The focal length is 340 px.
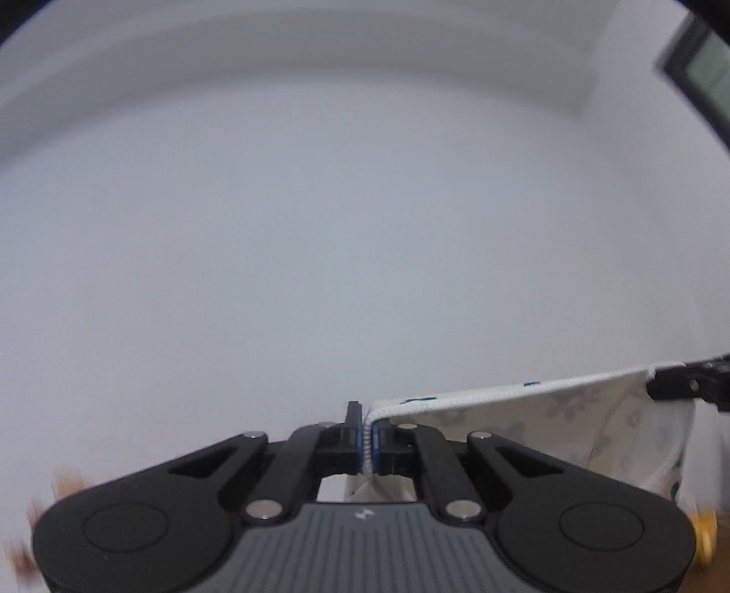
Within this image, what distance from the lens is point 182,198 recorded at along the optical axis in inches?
26.88

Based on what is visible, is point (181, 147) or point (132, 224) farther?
point (181, 147)

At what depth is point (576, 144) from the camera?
3.746ft

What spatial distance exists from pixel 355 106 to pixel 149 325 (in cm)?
85.4

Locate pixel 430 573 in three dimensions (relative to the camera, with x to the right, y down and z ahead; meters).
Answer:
(0.010, 0.039, 0.044)

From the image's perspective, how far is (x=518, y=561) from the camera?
0.146ft

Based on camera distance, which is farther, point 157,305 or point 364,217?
point 364,217

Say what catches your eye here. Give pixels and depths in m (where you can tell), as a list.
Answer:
- ceiling moulding (137,73)
- white garment (539,424)
- plain white wall (347,228): 0.742 m

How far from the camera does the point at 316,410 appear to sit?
2.013ft

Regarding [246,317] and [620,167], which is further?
[620,167]

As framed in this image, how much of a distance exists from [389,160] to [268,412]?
0.697 metres

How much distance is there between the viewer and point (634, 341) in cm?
81.7

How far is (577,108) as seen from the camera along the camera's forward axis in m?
1.246

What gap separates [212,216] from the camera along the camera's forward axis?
683 millimetres

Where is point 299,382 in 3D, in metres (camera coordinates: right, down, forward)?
(-0.123, 0.096, 0.622)

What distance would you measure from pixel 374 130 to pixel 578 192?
0.771 metres

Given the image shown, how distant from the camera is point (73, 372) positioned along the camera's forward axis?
0.521 m

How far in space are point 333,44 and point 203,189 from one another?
78.2 centimetres
